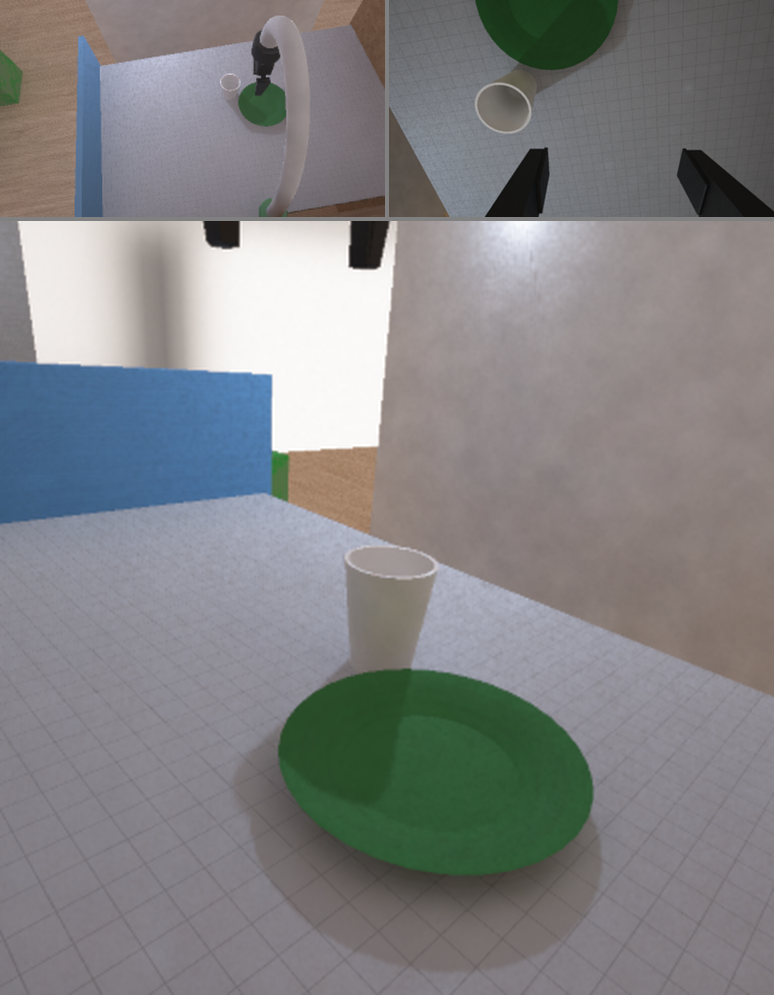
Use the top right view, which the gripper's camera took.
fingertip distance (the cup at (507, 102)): 29.6 cm.
